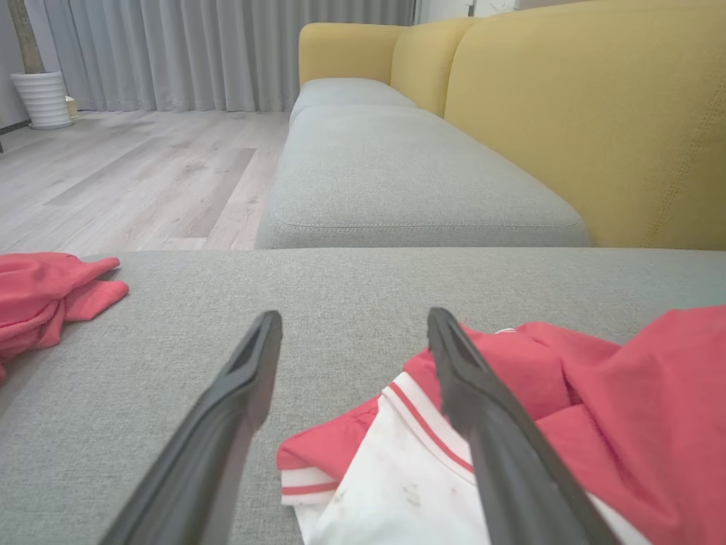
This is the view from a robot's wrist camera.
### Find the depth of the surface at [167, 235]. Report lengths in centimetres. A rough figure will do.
~122 cm

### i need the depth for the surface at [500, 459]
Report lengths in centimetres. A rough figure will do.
~6 cm

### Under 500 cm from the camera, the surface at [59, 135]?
yes

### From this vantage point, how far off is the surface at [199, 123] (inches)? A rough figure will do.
~116 in

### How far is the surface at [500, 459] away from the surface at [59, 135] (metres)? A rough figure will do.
~3.34 m

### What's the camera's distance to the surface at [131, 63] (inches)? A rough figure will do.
~125 in

